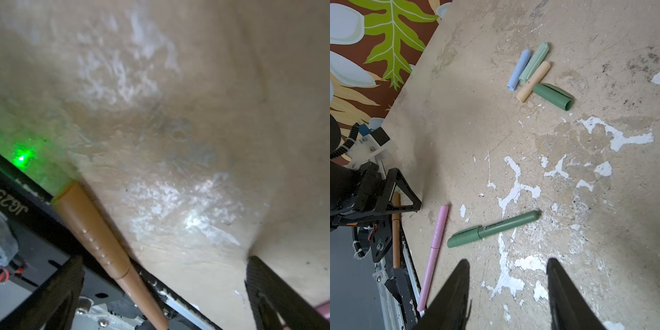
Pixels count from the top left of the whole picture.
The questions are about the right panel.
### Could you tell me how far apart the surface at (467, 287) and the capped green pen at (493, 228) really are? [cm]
Roughly 12 centimetres.

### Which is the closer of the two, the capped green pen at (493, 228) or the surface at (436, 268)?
The capped green pen at (493, 228).

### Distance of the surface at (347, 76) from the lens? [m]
Roughly 0.52 metres.

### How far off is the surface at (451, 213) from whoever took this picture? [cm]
Roughly 29 centimetres.

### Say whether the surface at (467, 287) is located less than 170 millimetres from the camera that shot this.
Yes.

